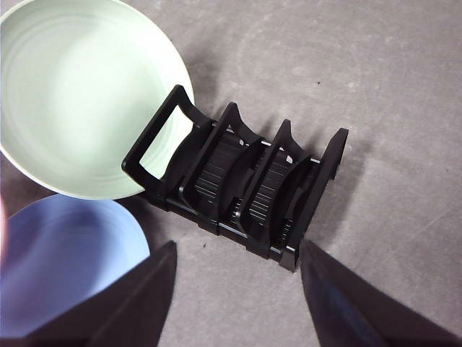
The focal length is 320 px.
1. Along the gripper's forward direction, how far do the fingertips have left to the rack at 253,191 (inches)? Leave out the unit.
5.6
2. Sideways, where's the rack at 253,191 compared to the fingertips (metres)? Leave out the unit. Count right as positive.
0.013
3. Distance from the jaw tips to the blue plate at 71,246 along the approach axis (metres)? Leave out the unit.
0.193
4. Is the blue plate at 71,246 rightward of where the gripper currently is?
no
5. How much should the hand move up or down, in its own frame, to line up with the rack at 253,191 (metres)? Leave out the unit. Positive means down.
0.040
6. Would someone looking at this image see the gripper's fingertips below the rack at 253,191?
yes
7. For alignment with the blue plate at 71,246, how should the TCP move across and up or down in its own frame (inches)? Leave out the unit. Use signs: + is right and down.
(-7.0, 5.0)
